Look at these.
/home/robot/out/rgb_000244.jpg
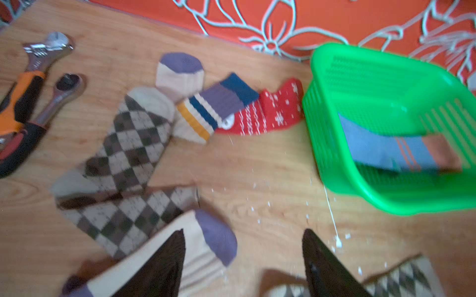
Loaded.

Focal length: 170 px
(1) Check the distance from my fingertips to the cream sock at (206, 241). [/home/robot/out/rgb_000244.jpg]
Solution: 0.134 m.
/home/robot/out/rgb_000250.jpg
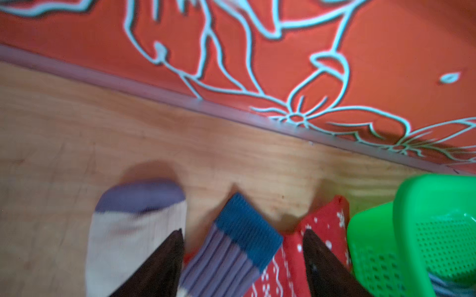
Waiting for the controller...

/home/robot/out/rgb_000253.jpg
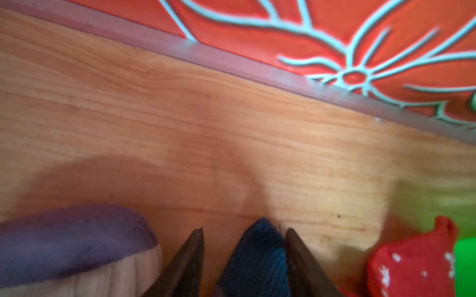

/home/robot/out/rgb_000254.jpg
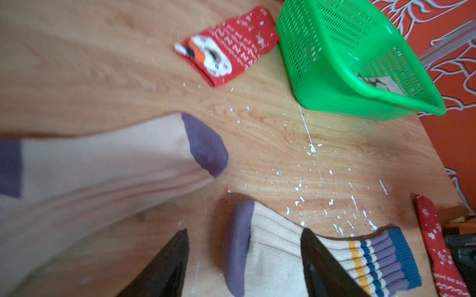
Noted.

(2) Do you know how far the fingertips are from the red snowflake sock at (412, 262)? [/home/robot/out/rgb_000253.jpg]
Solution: 0.124 m.
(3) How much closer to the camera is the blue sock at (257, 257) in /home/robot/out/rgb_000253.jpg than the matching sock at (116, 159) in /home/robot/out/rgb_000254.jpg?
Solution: 0.046 m.
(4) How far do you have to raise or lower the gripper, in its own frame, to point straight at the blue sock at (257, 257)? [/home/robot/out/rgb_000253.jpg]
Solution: 0.010 m down.
